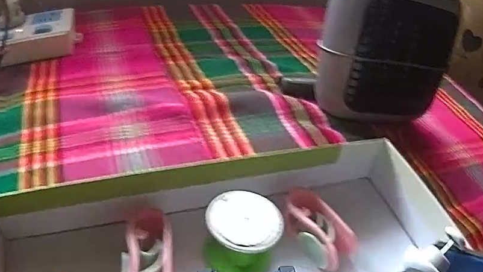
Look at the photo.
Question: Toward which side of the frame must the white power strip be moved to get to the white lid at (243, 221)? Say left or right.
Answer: right

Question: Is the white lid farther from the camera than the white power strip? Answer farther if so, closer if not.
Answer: closer

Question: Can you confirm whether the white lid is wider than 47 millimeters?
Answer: no

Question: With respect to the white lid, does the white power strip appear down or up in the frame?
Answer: up

